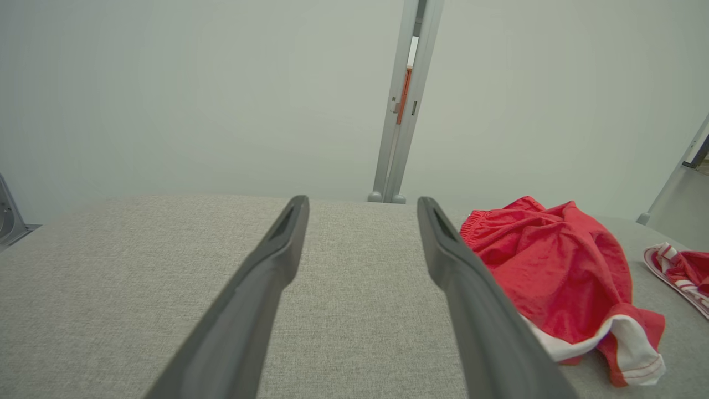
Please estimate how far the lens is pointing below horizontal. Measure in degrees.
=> 29
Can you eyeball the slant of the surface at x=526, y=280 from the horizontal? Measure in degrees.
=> 31
